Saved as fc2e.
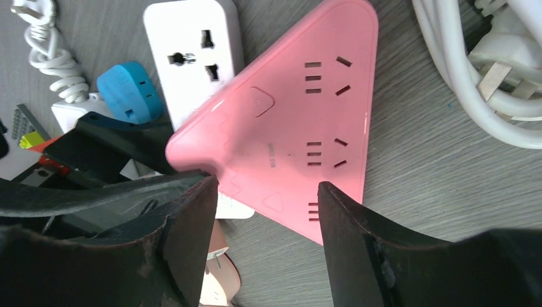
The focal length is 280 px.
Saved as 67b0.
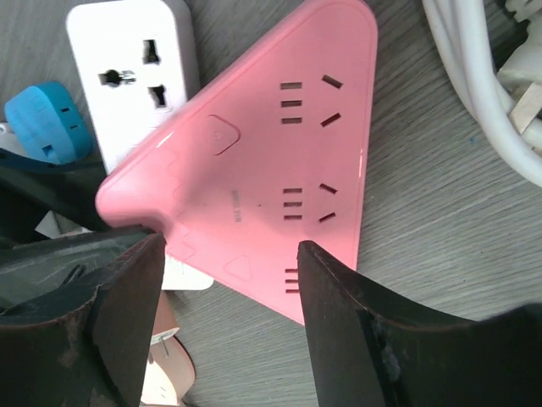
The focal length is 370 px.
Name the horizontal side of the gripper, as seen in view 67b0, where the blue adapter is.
Left.

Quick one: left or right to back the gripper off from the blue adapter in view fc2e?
Right.

